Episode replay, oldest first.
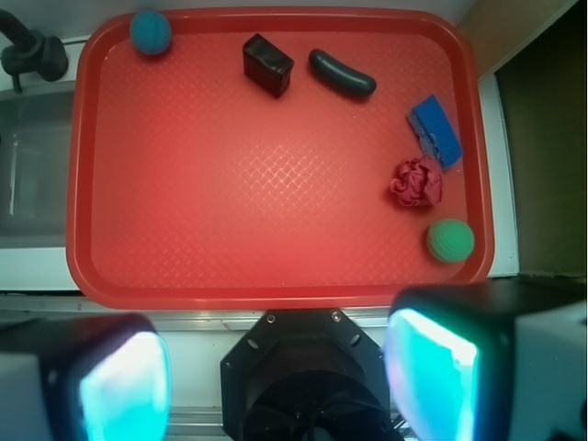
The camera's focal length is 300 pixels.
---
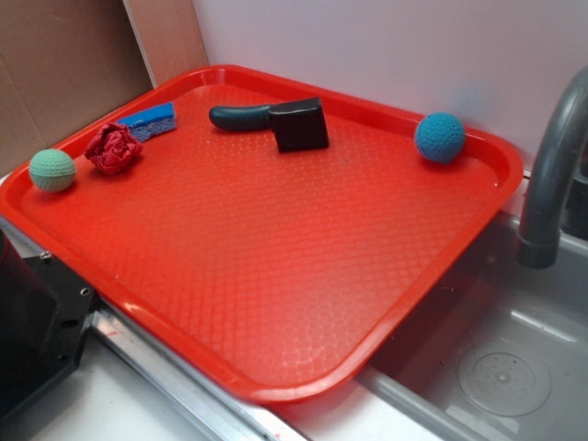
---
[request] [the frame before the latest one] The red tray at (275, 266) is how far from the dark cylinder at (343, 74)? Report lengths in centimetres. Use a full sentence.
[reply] Going straight from the dark cylinder at (343, 74) to the red tray at (275, 266) covers 20.3 cm.
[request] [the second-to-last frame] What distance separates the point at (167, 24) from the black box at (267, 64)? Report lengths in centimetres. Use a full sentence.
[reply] Measured in 3D, the distance from the point at (167, 24) to the black box at (267, 64) is 11.6 cm.
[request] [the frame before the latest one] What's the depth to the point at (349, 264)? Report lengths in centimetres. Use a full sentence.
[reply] The distance from the camera to the point at (349, 264) is 29.8 cm.
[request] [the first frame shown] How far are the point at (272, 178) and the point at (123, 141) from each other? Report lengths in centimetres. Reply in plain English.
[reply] Straight-line distance, the point at (272, 178) to the point at (123, 141): 15.7 cm.
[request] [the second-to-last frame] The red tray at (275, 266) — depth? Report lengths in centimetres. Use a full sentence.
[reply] Relative to the camera, the red tray at (275, 266) sits at a depth of 29.6 cm.
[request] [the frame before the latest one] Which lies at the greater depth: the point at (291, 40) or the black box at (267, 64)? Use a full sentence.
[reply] Checking the point at (291, 40) against the black box at (267, 64), the farther from the camera turns out to be the point at (291, 40).
